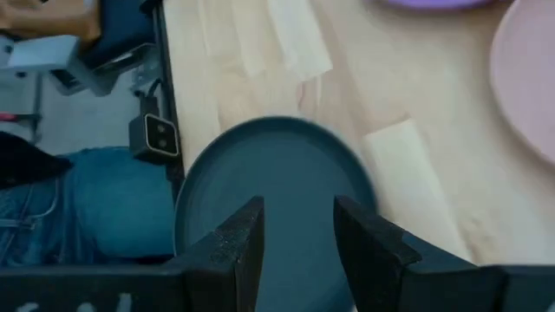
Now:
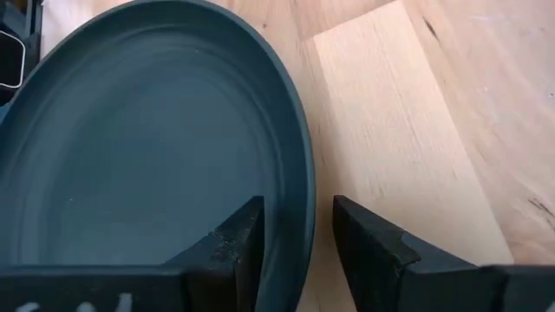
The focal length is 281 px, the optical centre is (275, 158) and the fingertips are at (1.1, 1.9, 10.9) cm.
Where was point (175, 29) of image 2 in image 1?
[278, 129]
